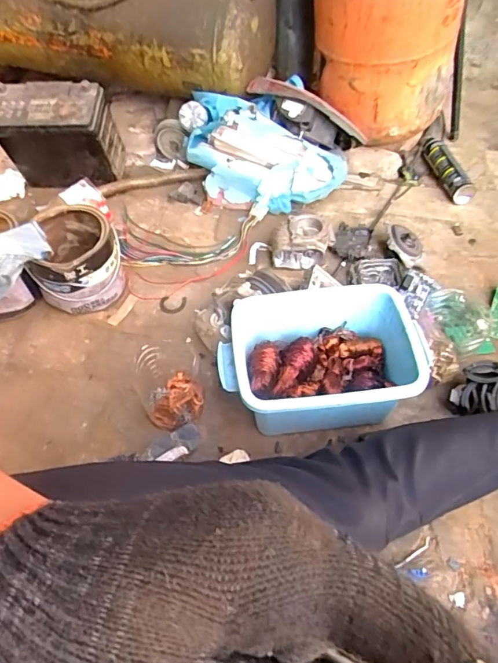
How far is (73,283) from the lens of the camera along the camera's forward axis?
2.749 feet

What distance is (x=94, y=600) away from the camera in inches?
4.28

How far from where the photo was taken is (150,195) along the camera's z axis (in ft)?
3.67

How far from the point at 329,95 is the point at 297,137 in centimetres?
14.2

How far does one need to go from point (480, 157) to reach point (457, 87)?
0.18m

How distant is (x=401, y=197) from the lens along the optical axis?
1034 millimetres

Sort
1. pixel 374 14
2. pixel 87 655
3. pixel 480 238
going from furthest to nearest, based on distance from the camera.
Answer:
pixel 480 238
pixel 374 14
pixel 87 655

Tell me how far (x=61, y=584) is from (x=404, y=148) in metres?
1.21

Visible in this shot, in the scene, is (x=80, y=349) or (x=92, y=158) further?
(x=92, y=158)

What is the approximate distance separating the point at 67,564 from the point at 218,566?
41mm

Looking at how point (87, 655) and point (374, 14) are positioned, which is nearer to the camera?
point (87, 655)

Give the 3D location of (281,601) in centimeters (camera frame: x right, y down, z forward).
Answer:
(0.7, 6.1, 10.4)

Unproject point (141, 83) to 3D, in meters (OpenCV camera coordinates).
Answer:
(-0.271, -0.626, 1.157)

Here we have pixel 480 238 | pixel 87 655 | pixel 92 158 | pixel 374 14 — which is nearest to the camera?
pixel 87 655

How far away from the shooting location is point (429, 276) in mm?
905

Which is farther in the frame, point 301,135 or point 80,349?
point 301,135

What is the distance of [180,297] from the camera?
3.088 ft

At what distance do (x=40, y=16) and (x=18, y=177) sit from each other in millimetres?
375

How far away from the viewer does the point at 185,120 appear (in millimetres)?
1092

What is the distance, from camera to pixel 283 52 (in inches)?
49.34

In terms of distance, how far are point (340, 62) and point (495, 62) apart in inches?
19.61

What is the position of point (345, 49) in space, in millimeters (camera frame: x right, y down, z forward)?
(199, -578, 940)

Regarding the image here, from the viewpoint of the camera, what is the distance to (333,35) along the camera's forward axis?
3.060ft
